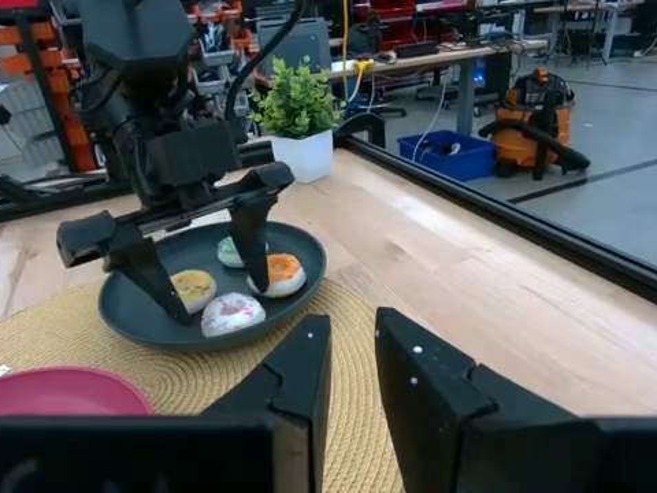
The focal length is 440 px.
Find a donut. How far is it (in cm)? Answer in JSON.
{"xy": [233, 312], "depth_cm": 33.8}
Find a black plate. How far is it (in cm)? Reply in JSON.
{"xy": [133, 314], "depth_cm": 36.8}
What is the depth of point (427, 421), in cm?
7.2
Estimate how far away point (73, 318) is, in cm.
38.6
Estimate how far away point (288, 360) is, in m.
0.075
